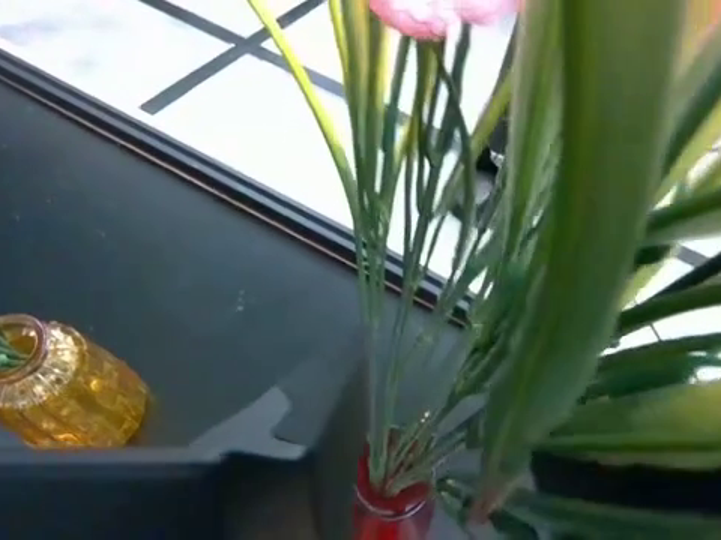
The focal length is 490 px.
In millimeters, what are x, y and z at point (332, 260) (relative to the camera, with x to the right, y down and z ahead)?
(-22, -8, 413)

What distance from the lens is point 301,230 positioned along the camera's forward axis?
42.0 centimetres

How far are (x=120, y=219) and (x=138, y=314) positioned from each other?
0.314ft

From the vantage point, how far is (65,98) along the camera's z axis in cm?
48.5

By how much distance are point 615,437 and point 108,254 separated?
420 millimetres

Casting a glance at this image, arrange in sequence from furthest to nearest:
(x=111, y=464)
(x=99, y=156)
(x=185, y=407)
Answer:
(x=99, y=156), (x=185, y=407), (x=111, y=464)

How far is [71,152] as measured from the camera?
1.526 feet

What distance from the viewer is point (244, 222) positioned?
43.2 centimetres

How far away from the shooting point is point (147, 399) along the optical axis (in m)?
0.345

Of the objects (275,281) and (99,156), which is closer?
(275,281)

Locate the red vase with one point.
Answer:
(388, 503)

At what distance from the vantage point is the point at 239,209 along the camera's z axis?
43.9 centimetres

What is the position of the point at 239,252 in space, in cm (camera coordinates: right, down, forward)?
(-9.9, -1.4, 41.4)

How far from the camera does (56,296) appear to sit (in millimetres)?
385

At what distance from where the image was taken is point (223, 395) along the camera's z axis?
1.142 feet

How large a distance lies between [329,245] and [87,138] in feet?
0.851

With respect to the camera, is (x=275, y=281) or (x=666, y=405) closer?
(x=666, y=405)

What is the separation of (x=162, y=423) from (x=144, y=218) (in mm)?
181
